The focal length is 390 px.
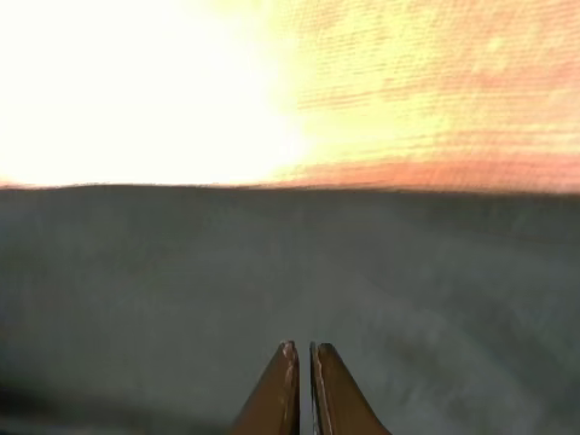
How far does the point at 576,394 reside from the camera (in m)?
0.144

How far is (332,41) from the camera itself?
15.7cm

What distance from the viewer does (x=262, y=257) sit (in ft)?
0.582

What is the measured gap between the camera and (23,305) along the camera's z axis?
225 millimetres

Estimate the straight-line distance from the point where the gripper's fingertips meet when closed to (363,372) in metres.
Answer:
0.085

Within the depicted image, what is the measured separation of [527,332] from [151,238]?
6.72 inches

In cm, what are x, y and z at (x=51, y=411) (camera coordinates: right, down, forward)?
(-13.1, 10.7, 22.2)

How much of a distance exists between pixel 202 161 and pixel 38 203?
10.1 cm

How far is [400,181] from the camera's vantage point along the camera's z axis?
0.155 m

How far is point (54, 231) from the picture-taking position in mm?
214

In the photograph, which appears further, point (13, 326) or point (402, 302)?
point (13, 326)

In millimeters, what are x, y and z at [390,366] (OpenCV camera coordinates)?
(43, 64, 164)

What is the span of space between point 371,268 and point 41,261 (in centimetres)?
17.7

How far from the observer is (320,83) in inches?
6.34

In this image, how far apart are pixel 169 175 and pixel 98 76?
0.198 feet

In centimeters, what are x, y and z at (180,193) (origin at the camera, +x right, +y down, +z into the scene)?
(-5.1, -1.1, 18.6)

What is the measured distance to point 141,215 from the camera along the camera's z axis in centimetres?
19.5

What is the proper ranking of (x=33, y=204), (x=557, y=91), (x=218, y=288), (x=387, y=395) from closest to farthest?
(x=557, y=91) < (x=387, y=395) < (x=218, y=288) < (x=33, y=204)

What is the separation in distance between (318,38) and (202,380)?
166mm

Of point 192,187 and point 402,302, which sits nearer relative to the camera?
point 402,302

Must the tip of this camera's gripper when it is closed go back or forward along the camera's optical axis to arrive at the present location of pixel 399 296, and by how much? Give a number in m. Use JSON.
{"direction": "forward", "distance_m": 0.066}

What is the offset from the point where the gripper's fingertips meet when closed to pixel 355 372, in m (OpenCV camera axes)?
(0.023, 0.033, 0.075)

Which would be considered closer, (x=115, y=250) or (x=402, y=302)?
(x=402, y=302)

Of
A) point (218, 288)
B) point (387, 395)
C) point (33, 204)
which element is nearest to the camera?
point (387, 395)

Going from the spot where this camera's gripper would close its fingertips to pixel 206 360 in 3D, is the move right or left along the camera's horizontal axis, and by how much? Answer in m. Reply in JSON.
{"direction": "left", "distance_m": 0.046}

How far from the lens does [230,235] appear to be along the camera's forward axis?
0.594 feet

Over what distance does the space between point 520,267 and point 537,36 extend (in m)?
0.085
